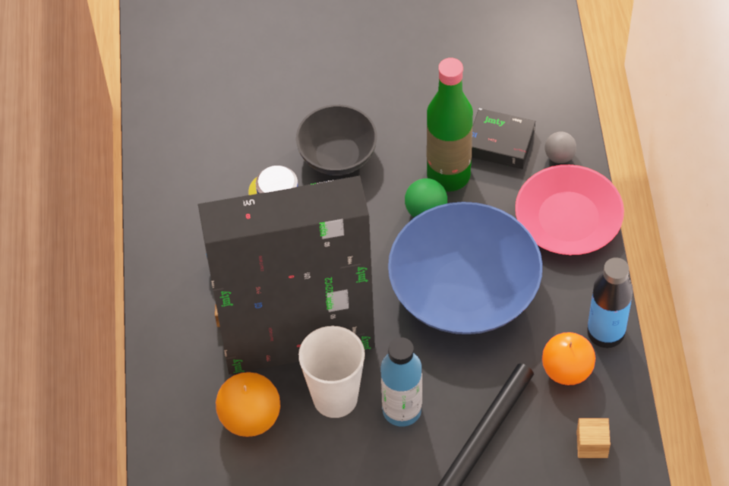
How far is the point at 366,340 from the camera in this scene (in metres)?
2.317

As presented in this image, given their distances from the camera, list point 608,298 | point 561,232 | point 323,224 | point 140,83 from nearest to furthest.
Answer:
1. point 323,224
2. point 608,298
3. point 561,232
4. point 140,83

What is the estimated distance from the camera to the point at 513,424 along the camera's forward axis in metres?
2.273

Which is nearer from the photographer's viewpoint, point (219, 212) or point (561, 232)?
point (219, 212)

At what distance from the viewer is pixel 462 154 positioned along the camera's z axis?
2.403m

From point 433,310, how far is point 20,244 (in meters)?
0.542

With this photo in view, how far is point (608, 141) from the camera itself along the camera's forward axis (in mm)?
3537

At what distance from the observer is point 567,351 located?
2.259m

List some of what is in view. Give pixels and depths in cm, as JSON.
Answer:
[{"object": "ball", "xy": [424, 196], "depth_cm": 239.8}]

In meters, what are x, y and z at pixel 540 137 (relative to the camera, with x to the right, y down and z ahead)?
(0.242, -0.145, 2.511)

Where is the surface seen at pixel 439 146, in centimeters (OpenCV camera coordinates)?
(9.8, -12.6, 238.4)

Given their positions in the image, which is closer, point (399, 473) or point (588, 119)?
point (399, 473)

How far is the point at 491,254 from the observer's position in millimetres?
2400

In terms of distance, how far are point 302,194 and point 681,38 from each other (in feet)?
3.863

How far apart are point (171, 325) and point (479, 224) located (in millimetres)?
423

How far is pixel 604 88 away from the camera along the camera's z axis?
3608 millimetres

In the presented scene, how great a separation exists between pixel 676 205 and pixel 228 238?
1.366 metres

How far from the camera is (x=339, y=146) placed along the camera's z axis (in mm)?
2507
